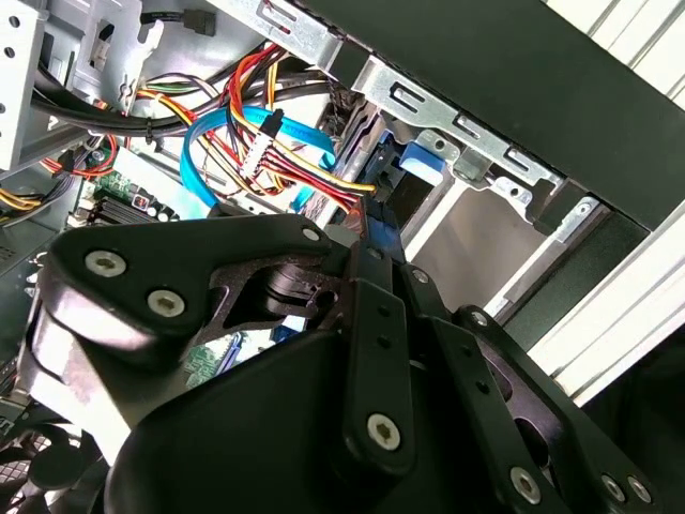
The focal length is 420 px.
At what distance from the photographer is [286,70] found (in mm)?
223

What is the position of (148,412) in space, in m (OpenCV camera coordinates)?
(-0.030, 0.025, 0.066)

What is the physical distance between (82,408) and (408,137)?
0.13m

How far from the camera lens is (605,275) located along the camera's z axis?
163mm

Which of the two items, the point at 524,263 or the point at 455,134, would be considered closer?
the point at 455,134

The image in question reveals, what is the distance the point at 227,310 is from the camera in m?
0.10

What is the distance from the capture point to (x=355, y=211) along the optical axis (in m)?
0.16

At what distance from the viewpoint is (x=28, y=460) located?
0.33m

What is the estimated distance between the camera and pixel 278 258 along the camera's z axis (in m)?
0.10

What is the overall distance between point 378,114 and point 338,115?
87 mm

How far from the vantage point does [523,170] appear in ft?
0.49

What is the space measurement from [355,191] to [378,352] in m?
0.09

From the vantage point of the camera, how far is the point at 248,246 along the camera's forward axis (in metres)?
0.10

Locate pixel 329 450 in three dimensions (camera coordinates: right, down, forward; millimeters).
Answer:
(-2, 30, 65)

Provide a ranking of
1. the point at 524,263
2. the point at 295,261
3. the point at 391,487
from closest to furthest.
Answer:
the point at 391,487
the point at 295,261
the point at 524,263

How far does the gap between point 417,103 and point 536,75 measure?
0.04 metres

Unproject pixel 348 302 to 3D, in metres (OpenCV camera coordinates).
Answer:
(0.002, 0.011, 0.095)

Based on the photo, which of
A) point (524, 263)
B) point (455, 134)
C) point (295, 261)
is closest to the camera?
point (295, 261)

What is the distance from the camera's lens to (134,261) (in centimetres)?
7.5

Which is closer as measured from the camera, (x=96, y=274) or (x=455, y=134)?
(x=96, y=274)

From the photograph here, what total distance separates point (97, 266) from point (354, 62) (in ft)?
0.32

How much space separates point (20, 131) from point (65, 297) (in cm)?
12.4
